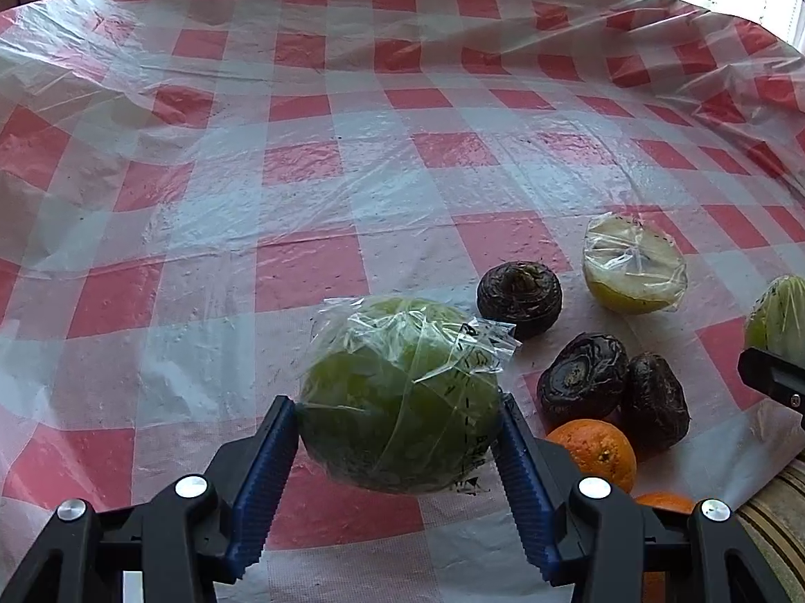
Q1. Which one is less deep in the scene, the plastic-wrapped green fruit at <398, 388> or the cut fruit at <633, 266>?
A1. plastic-wrapped green fruit

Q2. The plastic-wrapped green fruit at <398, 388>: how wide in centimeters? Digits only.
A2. 5.1

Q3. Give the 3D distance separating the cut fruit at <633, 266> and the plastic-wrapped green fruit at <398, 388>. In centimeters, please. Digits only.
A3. 15.0

